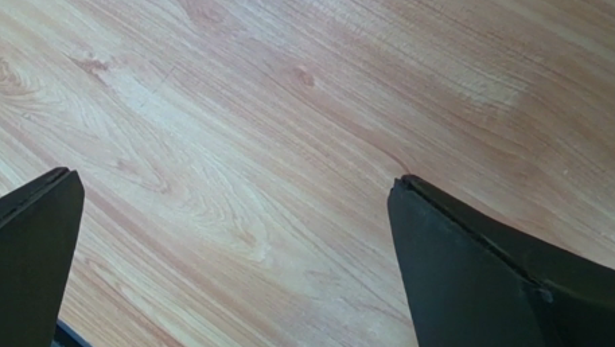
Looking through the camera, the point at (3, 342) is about 10.2 centimetres away.
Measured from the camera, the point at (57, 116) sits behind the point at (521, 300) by 20.7 centimetres.
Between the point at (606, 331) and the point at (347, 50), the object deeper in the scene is the point at (347, 50).
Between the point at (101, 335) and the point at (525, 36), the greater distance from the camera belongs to the point at (101, 335).
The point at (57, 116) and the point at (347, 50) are 17.0 centimetres apart.
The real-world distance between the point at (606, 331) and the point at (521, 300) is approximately 1.8 centimetres.
